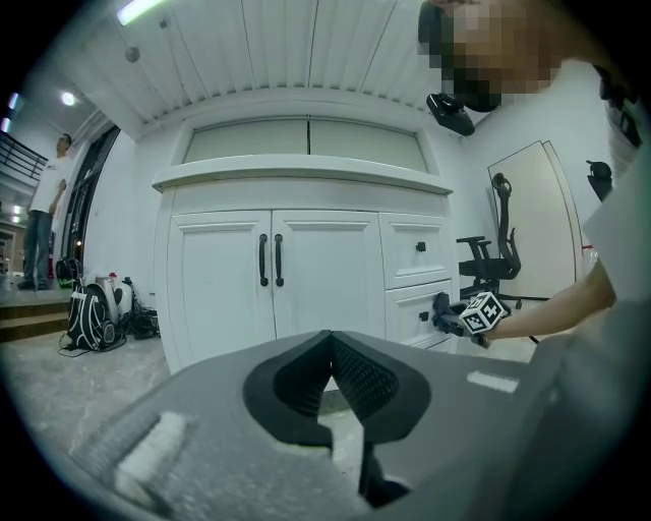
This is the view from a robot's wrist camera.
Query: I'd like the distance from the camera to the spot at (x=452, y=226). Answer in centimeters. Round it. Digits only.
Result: 46
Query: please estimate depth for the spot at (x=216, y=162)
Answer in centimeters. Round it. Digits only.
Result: 30
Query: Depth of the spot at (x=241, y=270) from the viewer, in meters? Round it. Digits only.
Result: 0.33
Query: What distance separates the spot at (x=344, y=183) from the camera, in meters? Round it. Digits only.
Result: 0.40
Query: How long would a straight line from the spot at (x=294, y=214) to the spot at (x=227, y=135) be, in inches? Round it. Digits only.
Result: 87
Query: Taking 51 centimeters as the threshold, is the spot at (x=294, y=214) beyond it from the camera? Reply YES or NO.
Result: NO.
